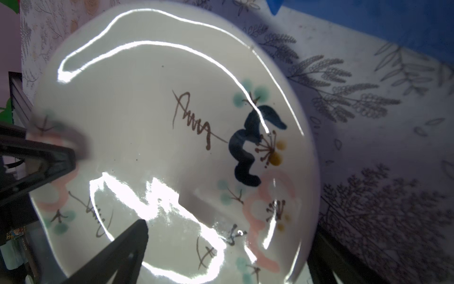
How should I move, left or right, to get my gripper in line with the cream floral plate @ x=172, y=105?
=> left
Tell me whether the cream floral plate @ x=172, y=105 is above or below the gripper axis in the wrist view, and how far.
=> 5.7 cm up
Distance the end effector must still advance to come level with the cream floral plate @ x=172, y=105?
=> 4.6 cm
